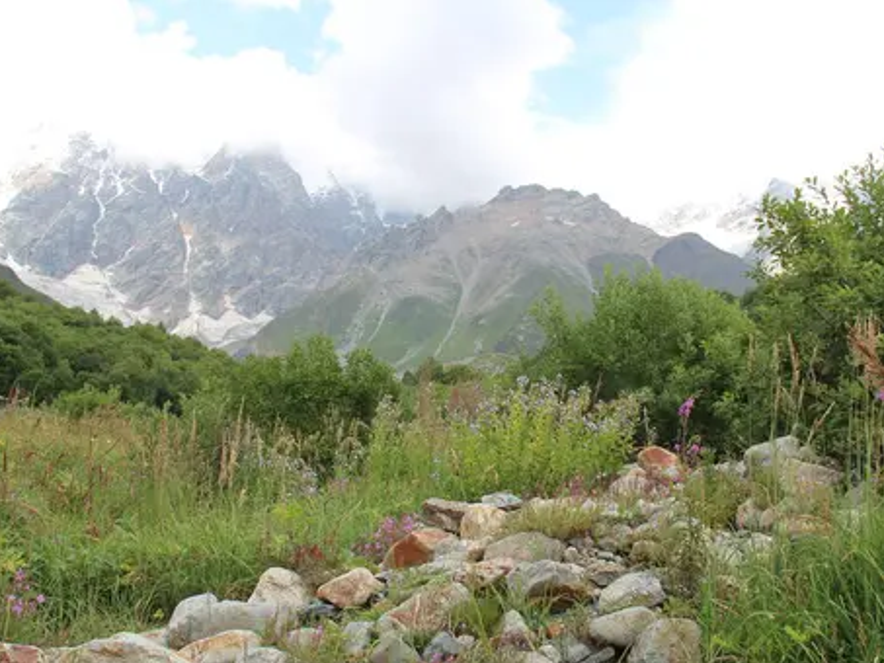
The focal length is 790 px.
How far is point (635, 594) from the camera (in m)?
3.79
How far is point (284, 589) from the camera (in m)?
4.44
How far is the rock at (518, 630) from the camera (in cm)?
354.5
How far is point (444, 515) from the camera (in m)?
5.88
